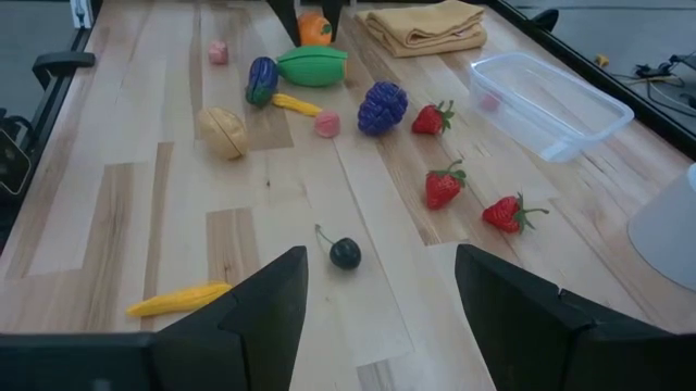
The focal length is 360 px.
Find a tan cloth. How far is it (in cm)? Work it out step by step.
Location: (433, 28)
Edge pixels: (373, 35), (478, 22)
Span in pixels = √((478 − 373)² + (35 − 22)²) = 106 px
Real span ≈ 17.9 cm
Depth = focal length × real span / span in pixels = 360 × 17.9 / 106 = 60.8 cm
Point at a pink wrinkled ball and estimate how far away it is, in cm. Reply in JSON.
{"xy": [327, 123], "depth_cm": 38.3}
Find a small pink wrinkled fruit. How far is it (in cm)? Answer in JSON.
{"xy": [219, 47], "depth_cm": 45.9}
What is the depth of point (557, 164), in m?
0.409
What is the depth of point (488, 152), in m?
0.410
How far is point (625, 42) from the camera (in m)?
2.990
